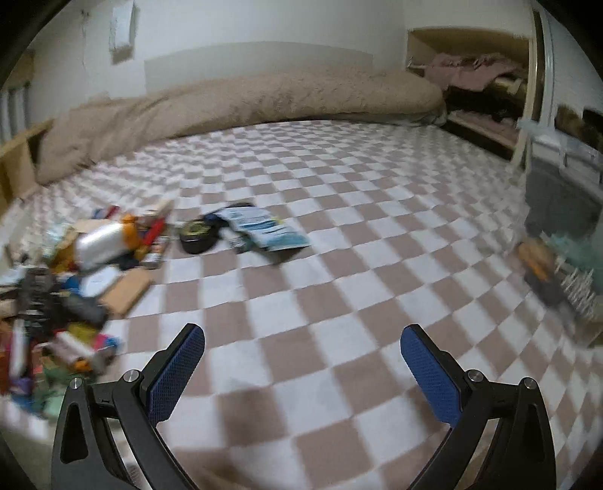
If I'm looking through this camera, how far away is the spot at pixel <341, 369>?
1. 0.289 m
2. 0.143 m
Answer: 2
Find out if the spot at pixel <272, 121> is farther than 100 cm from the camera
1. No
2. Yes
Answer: 1
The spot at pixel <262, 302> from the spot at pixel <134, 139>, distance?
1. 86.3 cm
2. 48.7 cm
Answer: 1
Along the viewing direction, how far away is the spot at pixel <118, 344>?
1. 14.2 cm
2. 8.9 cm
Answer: 1
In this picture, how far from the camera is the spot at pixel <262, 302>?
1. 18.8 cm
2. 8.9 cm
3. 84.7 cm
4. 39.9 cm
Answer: 1
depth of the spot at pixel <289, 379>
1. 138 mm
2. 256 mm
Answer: 1
